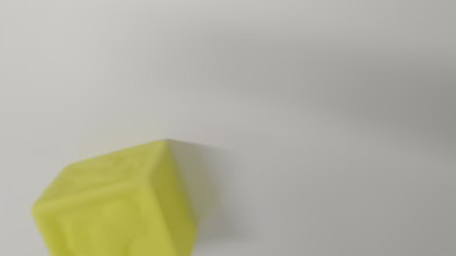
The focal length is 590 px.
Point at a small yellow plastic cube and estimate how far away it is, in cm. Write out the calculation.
Position in the image: (114, 216)
Endpoints: (47, 244), (188, 205)
Size in the image = √((188 − 47)² + (244 − 205)²) = 146 px
Real size ≈ 7.0 cm
Distance from the camera = focal length × real size / size in the image = 590 × 7.0 / 146 = 28.3 cm
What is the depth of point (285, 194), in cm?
31.8
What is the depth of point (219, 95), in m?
0.302
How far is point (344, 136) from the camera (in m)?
0.310
